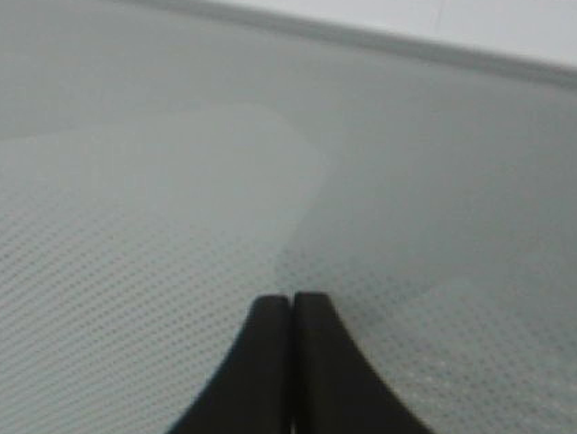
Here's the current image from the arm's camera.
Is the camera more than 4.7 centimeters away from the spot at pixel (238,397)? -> yes
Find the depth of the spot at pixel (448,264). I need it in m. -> 0.114 meters or so.
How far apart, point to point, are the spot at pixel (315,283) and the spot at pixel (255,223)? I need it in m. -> It comes to 0.016 meters.
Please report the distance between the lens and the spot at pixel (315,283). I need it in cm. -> Its depth is about 12.2 centimeters.
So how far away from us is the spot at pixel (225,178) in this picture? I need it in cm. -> 11.6 centimeters or so.
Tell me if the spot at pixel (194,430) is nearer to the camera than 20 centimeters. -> yes
